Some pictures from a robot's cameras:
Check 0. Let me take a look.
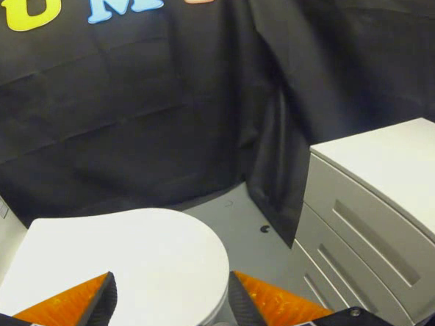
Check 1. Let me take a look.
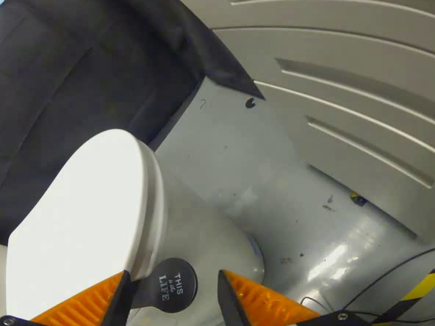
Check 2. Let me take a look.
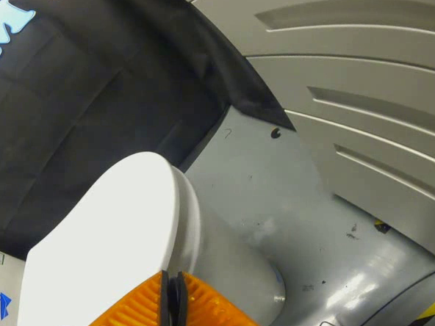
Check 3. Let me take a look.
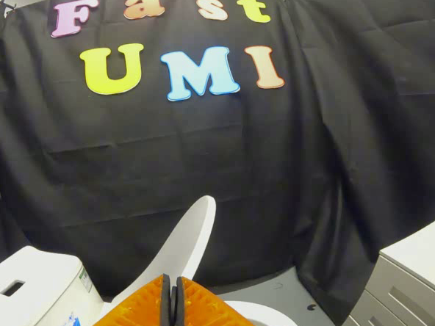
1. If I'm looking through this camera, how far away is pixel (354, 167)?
Approx. 98.3 cm.
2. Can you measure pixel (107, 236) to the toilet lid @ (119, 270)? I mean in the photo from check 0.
Approx. 10.4 cm.
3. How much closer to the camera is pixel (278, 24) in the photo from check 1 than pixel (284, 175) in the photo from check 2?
49.3 cm.
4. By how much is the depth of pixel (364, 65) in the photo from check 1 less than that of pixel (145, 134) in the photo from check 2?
90.2 cm.
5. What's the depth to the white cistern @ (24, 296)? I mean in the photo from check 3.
Approx. 24.8 cm.
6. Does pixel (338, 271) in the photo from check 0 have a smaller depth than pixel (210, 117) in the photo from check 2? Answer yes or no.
Yes.
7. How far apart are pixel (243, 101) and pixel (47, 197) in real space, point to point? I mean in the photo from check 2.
Approx. 103.6 cm.
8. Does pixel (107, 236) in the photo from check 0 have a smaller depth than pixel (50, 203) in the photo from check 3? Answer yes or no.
Yes.
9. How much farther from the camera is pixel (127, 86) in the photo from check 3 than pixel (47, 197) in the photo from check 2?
16.9 cm.
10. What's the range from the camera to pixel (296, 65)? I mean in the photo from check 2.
Approx. 24.8 cm.
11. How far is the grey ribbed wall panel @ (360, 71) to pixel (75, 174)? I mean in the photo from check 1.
Approx. 40.1 cm.
